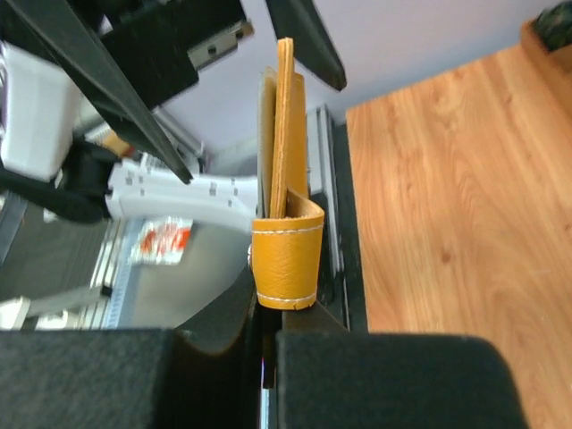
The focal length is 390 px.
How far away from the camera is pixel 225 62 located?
2.249ft

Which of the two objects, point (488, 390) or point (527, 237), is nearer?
point (488, 390)

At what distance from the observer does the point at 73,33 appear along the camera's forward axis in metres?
0.17

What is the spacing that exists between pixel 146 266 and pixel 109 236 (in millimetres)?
188

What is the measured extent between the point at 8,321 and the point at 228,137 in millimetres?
640

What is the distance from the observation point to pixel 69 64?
18.8cm

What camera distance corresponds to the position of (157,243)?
0.80m

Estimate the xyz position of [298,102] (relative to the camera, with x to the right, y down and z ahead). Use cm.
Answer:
(0.3, -3.1, 10.5)

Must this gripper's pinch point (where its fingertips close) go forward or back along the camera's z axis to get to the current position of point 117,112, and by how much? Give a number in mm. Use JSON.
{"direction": "forward", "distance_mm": 46}

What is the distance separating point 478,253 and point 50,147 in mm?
508

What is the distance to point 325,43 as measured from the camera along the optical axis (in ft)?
0.61

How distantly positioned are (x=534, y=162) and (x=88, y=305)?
85.0cm

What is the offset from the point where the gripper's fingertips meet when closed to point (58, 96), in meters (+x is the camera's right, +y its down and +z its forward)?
(-0.197, -0.123, 0.190)

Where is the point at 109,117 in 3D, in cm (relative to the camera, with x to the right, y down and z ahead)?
(-9.8, -5.4, 21.2)

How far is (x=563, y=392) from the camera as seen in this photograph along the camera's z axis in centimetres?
37.7

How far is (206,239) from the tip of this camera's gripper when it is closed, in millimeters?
610

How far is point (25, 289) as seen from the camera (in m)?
2.69

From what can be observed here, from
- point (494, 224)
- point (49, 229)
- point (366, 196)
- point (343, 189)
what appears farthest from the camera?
point (49, 229)

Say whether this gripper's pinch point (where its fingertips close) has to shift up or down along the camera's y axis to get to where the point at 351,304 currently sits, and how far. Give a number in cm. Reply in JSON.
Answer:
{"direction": "down", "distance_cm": 10.8}

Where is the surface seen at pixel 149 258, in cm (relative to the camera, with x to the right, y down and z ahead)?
(-27.7, 9.0, 78.5)

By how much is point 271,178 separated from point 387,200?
512 millimetres

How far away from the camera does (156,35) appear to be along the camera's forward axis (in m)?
0.21

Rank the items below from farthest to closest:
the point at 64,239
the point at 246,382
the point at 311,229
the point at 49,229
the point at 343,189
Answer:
1. the point at 49,229
2. the point at 64,239
3. the point at 343,189
4. the point at 311,229
5. the point at 246,382

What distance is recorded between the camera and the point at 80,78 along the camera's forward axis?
0.635 ft

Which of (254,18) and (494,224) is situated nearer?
(494,224)

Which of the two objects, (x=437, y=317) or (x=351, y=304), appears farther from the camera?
(x=351, y=304)

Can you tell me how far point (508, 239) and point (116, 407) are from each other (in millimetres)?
530
